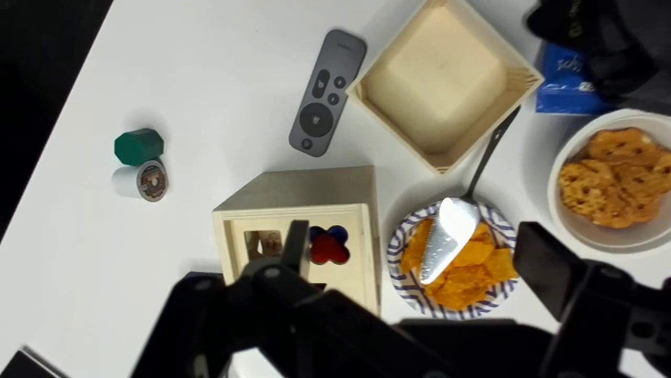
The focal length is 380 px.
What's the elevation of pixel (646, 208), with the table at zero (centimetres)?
2.8 cm

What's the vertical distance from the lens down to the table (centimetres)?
44.6 cm

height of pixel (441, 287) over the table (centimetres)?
1.8 cm

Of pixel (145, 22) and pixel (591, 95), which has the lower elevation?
Pixel (145, 22)

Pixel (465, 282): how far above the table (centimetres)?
2.6 cm

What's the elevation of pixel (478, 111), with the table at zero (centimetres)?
0.0 cm

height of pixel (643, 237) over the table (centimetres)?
3.5 cm

